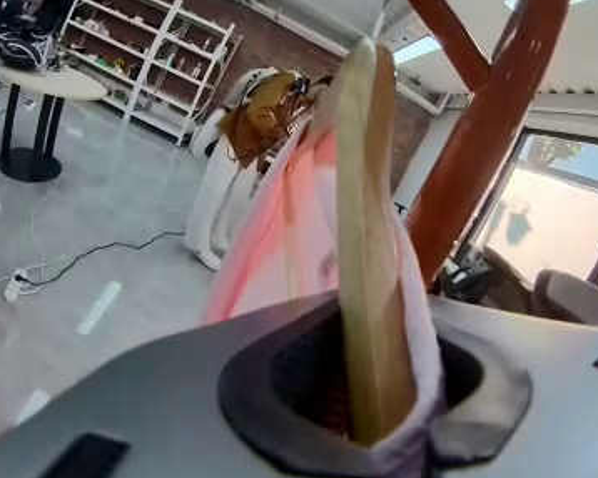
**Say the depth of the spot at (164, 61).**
The depth is 130.2 in.

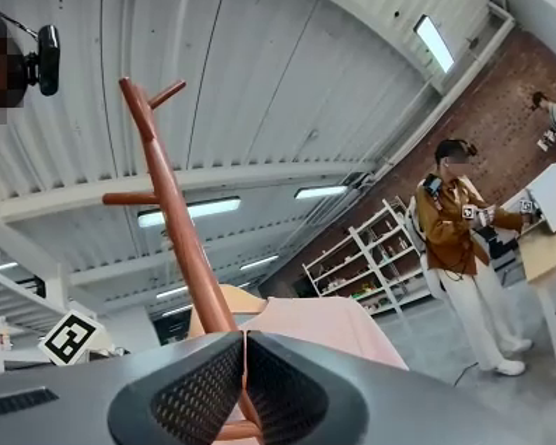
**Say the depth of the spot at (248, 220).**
The depth is 162.1 in.

